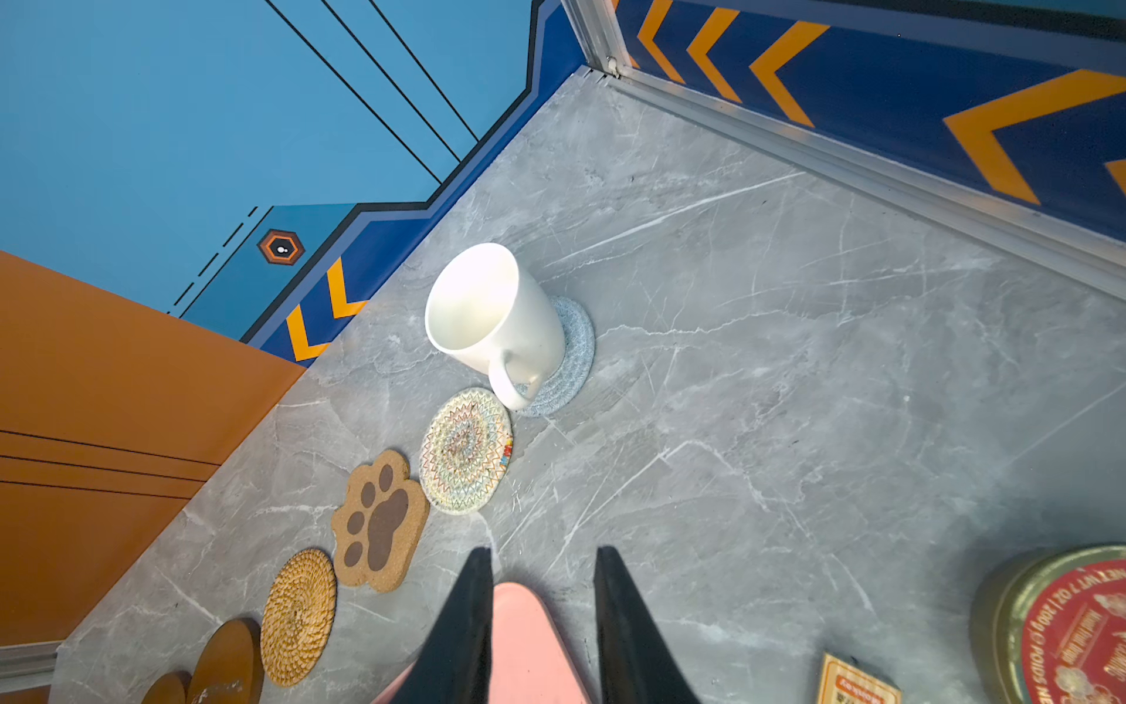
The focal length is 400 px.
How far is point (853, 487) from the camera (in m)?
0.225
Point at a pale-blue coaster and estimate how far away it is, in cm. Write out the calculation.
Location: (565, 382)
Edge pixels: (545, 415), (579, 304)
Span in pixels = √((579 − 545)² + (415 − 304)²) = 116 px
Physical span ≈ 9.8 cm
Distance from the camera = focal length × physical span / span in pixels = 400 × 9.8 / 116 = 33.8 cm
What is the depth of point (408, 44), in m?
0.432
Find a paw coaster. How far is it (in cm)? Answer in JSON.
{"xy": [381, 517], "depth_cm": 37.9}
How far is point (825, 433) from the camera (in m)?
0.240
